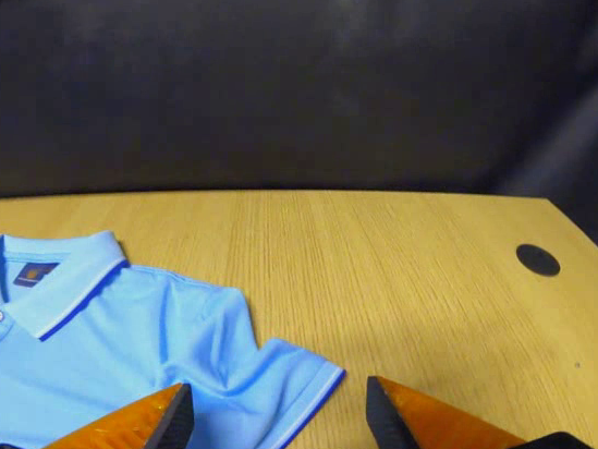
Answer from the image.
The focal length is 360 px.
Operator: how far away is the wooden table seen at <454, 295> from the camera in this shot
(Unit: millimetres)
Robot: Around 255 millimetres.
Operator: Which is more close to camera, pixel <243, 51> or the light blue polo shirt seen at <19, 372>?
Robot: That would be the light blue polo shirt seen at <19, 372>.
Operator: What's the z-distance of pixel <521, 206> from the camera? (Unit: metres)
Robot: Somewhere near 0.394 metres.
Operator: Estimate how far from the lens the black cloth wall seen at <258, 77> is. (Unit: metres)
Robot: Looks like 0.299 metres.
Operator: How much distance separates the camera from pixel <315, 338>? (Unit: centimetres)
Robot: I'd say 21.7 centimetres.
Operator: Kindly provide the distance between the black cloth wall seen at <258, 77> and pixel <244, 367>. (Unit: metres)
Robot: ~0.276 metres
